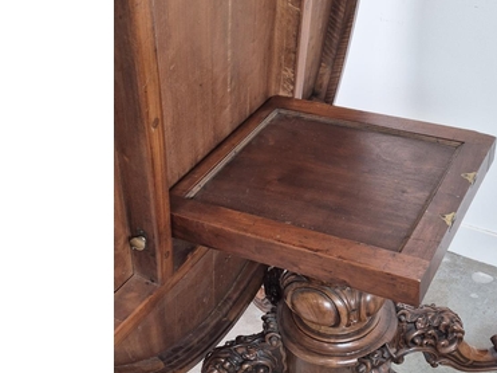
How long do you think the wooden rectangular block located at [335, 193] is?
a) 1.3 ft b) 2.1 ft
a
